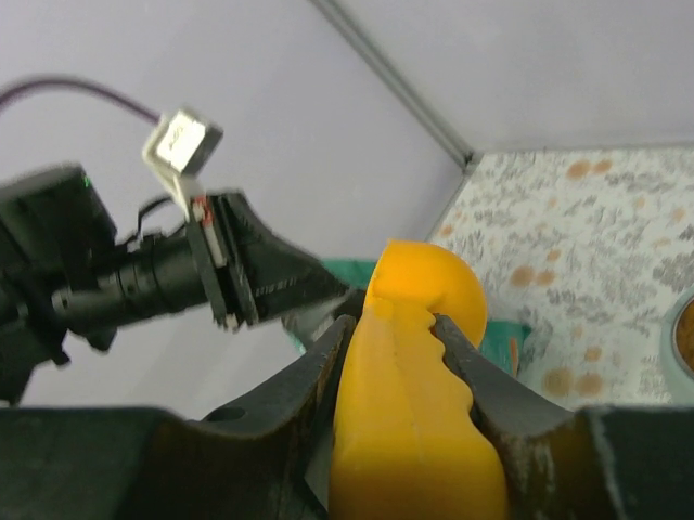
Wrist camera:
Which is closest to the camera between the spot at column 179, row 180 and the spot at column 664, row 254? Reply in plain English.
The spot at column 179, row 180 and the spot at column 664, row 254 differ in depth, and the closer of them is the spot at column 179, row 180.

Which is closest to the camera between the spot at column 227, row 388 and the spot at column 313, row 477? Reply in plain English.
The spot at column 227, row 388 and the spot at column 313, row 477 differ in depth, and the closer of them is the spot at column 313, row 477.

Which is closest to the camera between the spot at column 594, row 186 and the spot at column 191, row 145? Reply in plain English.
The spot at column 594, row 186 and the spot at column 191, row 145 differ in depth, and the closer of them is the spot at column 191, row 145.

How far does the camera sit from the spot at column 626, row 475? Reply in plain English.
The range from the camera to the spot at column 626, row 475 is 2.9 cm.

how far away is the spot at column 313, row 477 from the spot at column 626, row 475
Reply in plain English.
Between the spot at column 626, row 475 and the spot at column 313, row 477, the distance is 5.3 cm.

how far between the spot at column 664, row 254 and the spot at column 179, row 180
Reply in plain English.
A straight line from the spot at column 664, row 254 to the spot at column 179, row 180 would be 54.0 cm long.

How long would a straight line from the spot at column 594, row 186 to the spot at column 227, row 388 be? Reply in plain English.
In the real scene, the spot at column 594, row 186 and the spot at column 227, row 388 are separated by 70.0 cm, point to point.

